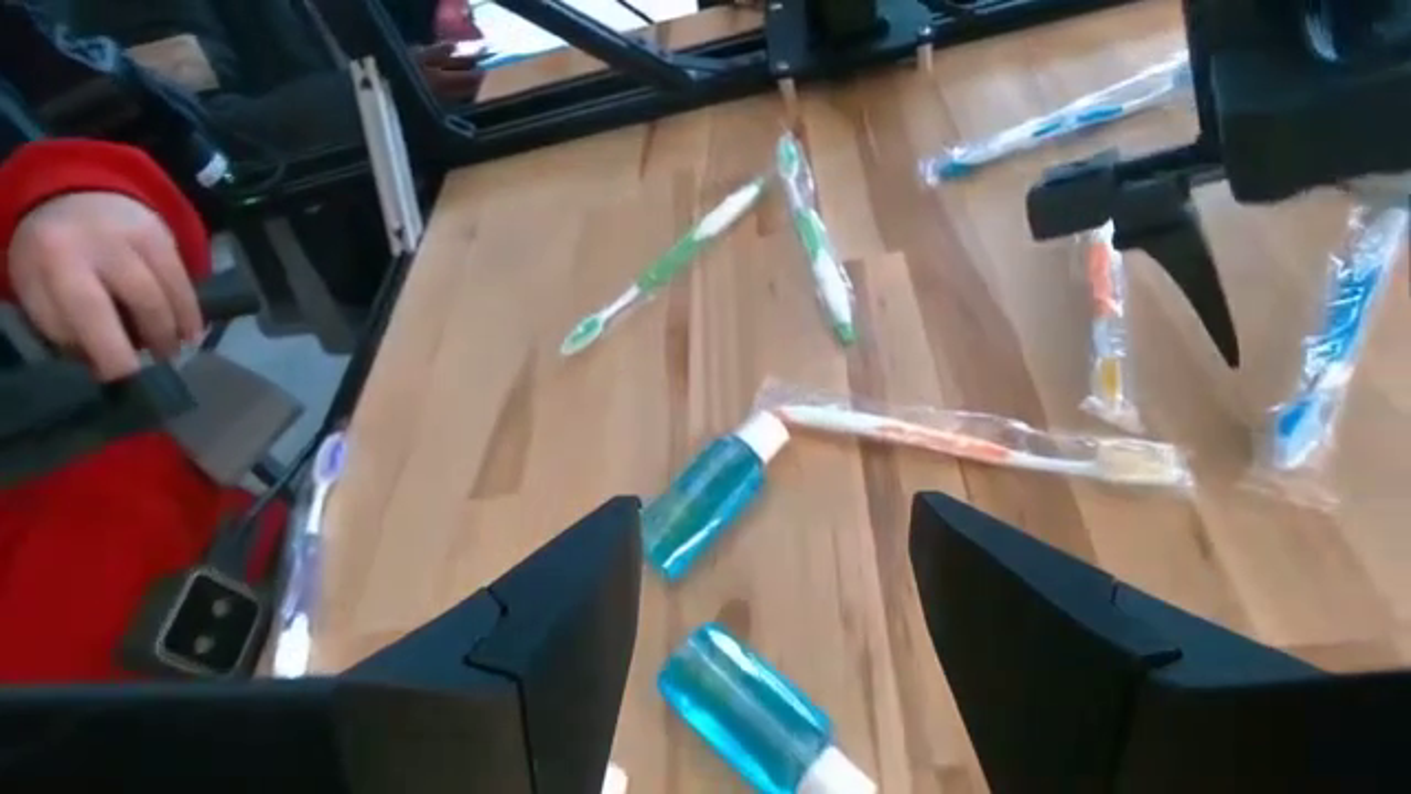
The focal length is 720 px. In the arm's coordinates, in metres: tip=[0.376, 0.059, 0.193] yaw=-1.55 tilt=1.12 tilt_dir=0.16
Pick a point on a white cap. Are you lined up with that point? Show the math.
White cap: at (761, 431)
Where the gripper would land if it went straight down: below the picture
Gap right in the picture ≈ -0.041 m
Gap up in the picture ≈ 0.164 m
Picture right, in the arm's axes = (cos(yaw), sin(yaw)) = (cos(-1.55), sin(-1.55)) = (0.021, -1.000)
Picture up, in the arm's axes = (-sin(yaw), cos(yaw)) = (1.000, 0.021)
Move = gap right × picture right + gap up × picture up = -0.041 × (0.021, -1.000) + 0.164 × (1.000, 0.021) = (0.163, 0.044) m
Goal = tip + move = (0.376, 0.059) + (0.163, 0.044) = (0.539, 0.103) m
Distance to move = √(0.163² + 0.044²) = 0.169 m
Lined up (within 0.02 m)? 0.169 ≥ 0.02, so no
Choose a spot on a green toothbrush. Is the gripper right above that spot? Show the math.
Green toothbrush: at (737, 206)
Where the gripper would land if it went straight down: below the picture
Gap right in the picture ≈ -0.050 m
Gap up in the picture ≈ 0.361 m
Picture right, in the arm's axes = (cos(yaw), sin(yaw)) = (cos(-1.55), sin(-1.55)) = (0.021, -1.000)
Picture up, in the arm's axes = (-sin(yaw), cos(yaw)) = (1.000, 0.021)
Move = gap right × picture right + gap up × picture up = -0.050 × (0.021, -1.000) + 0.361 × (1.000, 0.021) = (0.360, 0.058) m
Goal = tip + move = (0.376, 0.059) + (0.360, 0.058) = (0.736, 0.117) m
Distance to move = √(0.360² + 0.058²) = 0.365 m
Lined up (within 0.02 m)? 0.365 ≥ 0.02, so no
